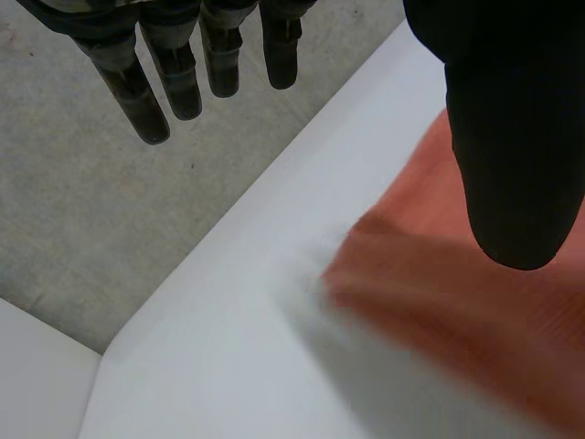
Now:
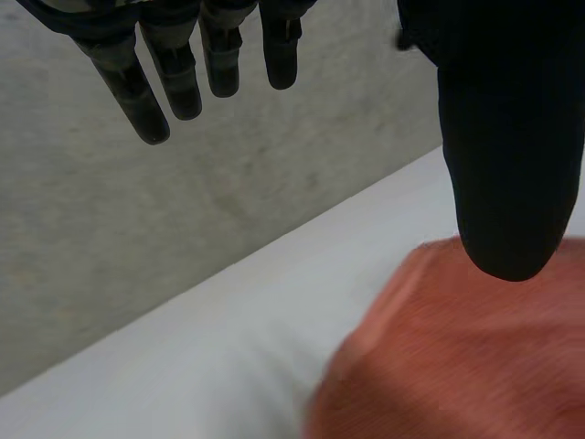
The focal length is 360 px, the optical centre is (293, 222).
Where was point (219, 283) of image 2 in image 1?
[300, 143]
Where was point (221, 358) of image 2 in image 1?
[335, 181]
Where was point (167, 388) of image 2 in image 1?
[297, 219]
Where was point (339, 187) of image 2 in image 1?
[386, 15]
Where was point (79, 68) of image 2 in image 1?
out of view
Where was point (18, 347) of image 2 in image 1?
[153, 246]
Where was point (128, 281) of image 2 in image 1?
[218, 168]
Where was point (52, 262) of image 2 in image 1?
[150, 167]
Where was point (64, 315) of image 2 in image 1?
[177, 211]
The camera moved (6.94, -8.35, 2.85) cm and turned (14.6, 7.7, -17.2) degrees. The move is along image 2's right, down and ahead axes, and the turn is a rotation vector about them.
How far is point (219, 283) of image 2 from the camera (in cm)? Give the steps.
Match in image 1: (300, 143)
Lens distortion: small
With the camera's turn undone = (300, 143) rotated by (-14.6, -7.7, 17.2) degrees = (261, 233)
Shift in y = 233 − 283 = -50 px
Pixels from centre = 233 − 222 = 11 px
Depth = (focal length × move down − pixels from centre × move ahead) / shift = (360 × (-8.35) − 11 × 2.85) / (-50) = (-3006 − 31.35) / (-50) = -3037.35 / (-50) = 60.7 cm
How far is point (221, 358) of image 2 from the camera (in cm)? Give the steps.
Match in image 1: (335, 181)
Lens distortion: small
With the camera's turn undone = (335, 181) rotated by (-14.6, -7.7, 17.2) degrees = (283, 279)
Shift in y = 279 − 358 = -79 px
Pixels from centre = 279 − 222 = 57 px
Depth = (focal length × move down − pixels from centre × move ahead) / shift = (360 × (-8.35) − 57 × 2.85) / (-79) = (-3006 − 162.45) / (-79) = -3168.45 / (-79) = 40.1 cm
